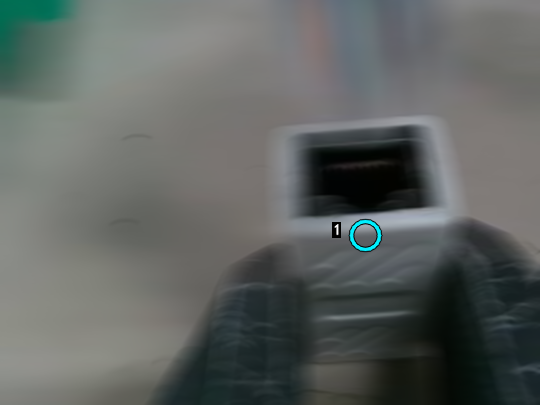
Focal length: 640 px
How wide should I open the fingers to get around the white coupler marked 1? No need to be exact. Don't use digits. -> Two centimetres
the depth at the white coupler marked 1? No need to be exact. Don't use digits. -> Eight centimetres
